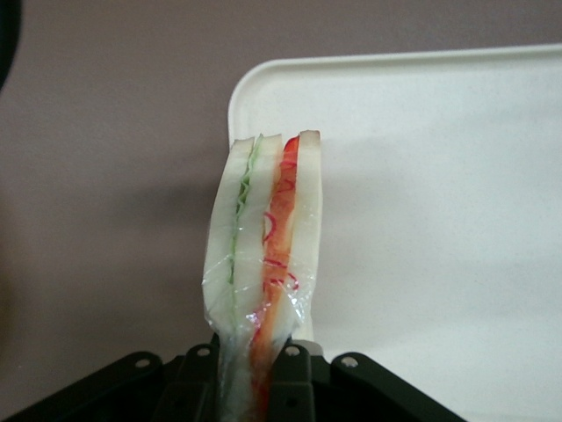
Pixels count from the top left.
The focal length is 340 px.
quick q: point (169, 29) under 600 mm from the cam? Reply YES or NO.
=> YES
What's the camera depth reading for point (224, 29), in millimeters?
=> 222
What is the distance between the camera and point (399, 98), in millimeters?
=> 215
